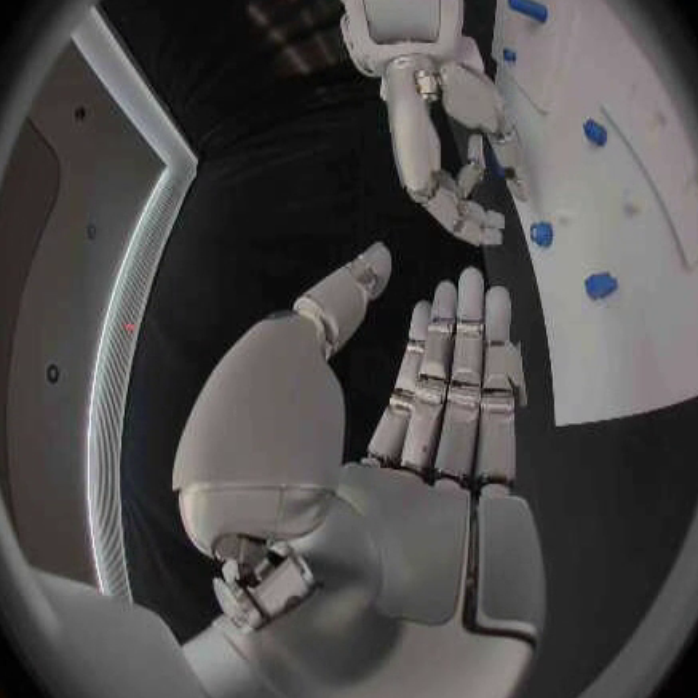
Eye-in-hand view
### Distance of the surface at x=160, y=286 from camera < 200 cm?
Yes.

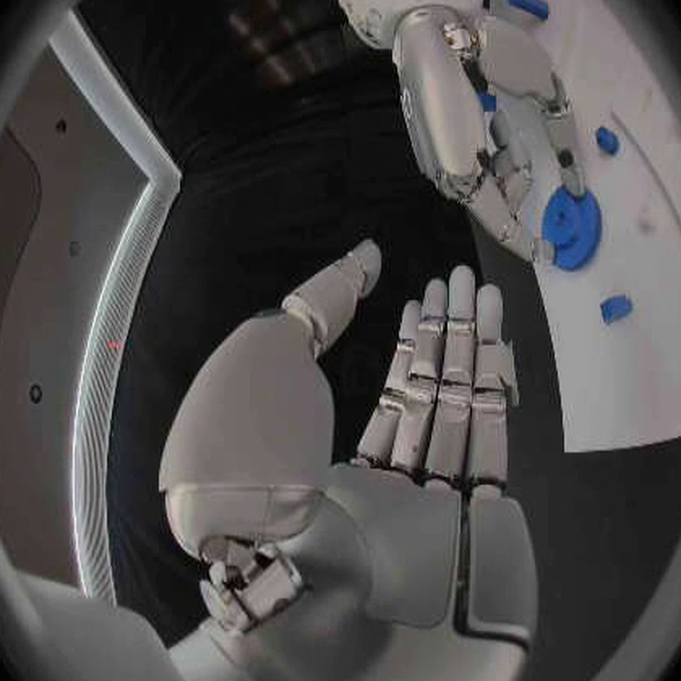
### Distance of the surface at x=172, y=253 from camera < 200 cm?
Yes.

